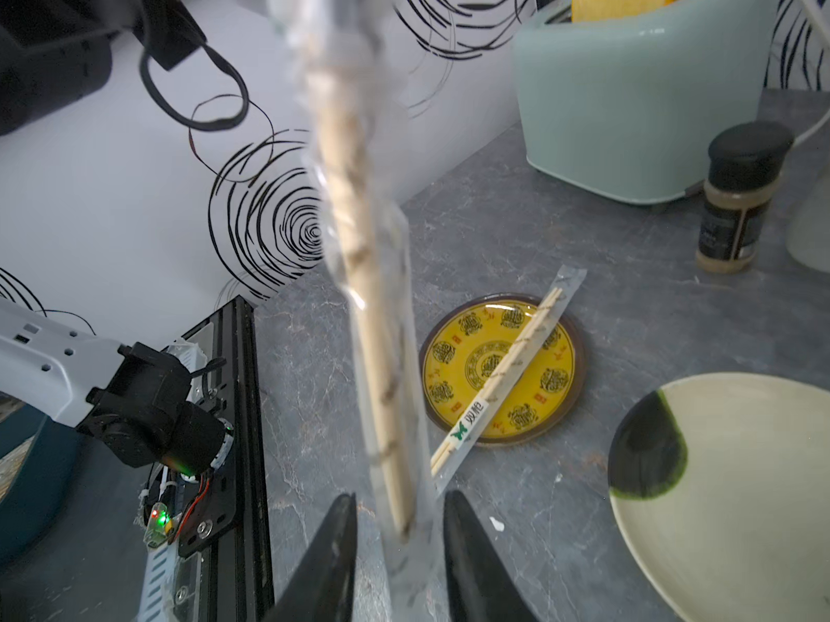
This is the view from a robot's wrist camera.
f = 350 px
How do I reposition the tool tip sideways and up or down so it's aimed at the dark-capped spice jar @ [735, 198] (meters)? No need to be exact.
right 0.24 m, up 0.04 m
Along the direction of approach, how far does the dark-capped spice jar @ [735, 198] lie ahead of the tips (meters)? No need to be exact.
approx. 0.19 m
